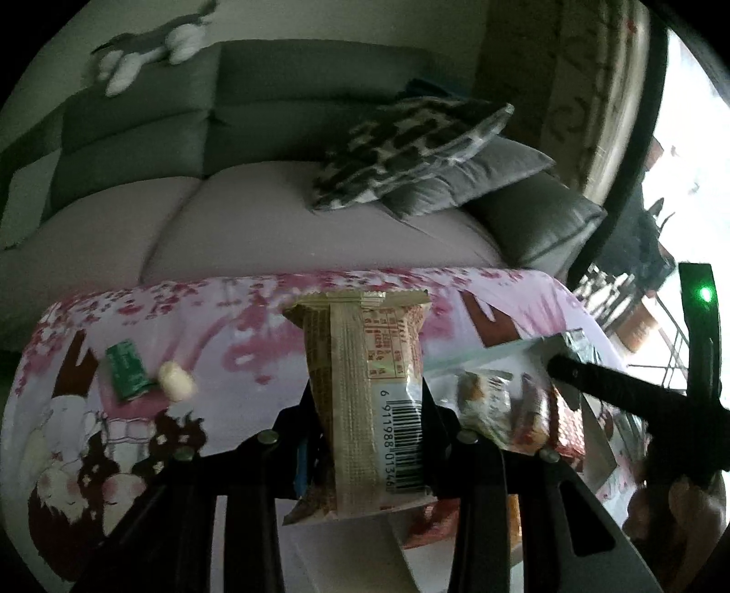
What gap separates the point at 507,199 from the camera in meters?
0.533

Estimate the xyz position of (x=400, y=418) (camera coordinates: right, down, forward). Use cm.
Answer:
(1.2, 3.4, 8.6)

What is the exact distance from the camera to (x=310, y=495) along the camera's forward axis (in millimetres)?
83

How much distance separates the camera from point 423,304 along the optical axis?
110 mm

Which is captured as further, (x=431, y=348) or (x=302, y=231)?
(x=302, y=231)

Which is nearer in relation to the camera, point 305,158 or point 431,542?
point 431,542

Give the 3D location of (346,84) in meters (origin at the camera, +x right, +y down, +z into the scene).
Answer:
(-0.055, -0.730, 0.668)

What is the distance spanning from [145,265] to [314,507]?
0.545 m

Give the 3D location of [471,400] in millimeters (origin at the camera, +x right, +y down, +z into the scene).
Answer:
(111, 89, 264)

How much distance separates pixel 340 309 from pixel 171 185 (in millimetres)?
852

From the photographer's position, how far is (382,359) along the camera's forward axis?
9.4cm

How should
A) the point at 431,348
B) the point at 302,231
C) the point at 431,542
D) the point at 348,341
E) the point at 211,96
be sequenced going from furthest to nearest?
the point at 211,96, the point at 302,231, the point at 431,348, the point at 431,542, the point at 348,341

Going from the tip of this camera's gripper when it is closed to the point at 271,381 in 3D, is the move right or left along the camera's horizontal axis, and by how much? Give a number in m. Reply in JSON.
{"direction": "left", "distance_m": 0.096}

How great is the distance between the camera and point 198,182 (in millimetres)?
696

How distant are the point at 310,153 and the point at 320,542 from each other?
909 millimetres

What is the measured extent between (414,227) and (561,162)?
62.0 centimetres

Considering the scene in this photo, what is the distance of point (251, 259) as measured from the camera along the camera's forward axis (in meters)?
0.406

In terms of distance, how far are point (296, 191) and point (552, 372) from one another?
56.1 centimetres

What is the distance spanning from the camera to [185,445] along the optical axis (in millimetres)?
210

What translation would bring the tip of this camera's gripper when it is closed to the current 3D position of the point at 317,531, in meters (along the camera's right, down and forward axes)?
(-0.039, 0.149, 0.052)

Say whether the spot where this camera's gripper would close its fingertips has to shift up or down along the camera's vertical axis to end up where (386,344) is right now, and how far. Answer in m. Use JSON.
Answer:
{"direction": "up", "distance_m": 0.024}

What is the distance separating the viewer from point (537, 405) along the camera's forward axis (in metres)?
0.251

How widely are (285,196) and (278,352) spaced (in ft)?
1.222

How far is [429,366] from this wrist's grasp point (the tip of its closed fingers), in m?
0.170

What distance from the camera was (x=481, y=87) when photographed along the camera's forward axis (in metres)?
0.835

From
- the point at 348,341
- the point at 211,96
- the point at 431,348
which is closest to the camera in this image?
the point at 348,341

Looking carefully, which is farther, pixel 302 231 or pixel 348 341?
pixel 302 231
